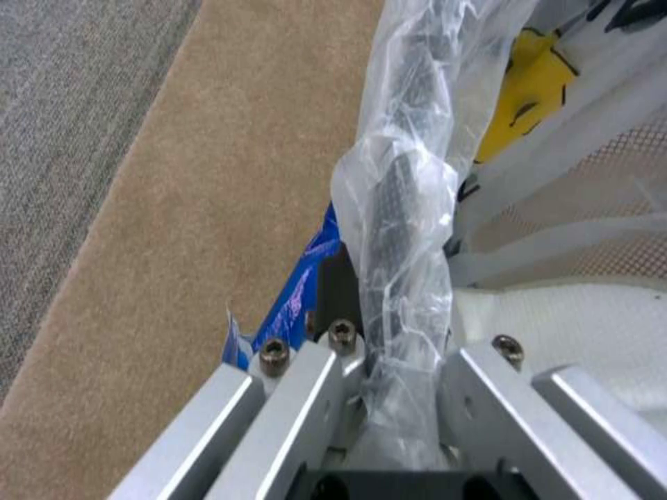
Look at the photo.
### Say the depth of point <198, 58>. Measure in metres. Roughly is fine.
about 0.52 metres

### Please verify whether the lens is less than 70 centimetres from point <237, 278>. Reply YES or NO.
YES

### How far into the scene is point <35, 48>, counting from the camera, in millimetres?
about 473 millimetres

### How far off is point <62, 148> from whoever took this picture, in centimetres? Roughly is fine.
about 43 centimetres

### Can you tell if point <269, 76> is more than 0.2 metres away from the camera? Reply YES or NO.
YES

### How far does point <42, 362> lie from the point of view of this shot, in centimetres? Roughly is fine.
about 35 centimetres

